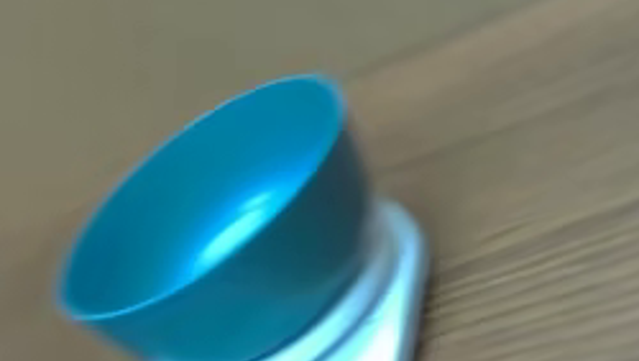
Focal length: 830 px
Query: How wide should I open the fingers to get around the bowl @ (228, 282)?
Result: Around 5.3 inches, I'd say.
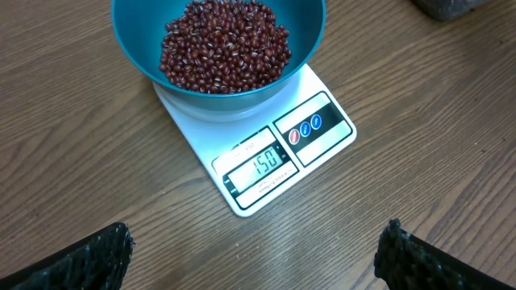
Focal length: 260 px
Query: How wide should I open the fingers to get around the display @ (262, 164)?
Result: Around 0.8 inches, I'd say.
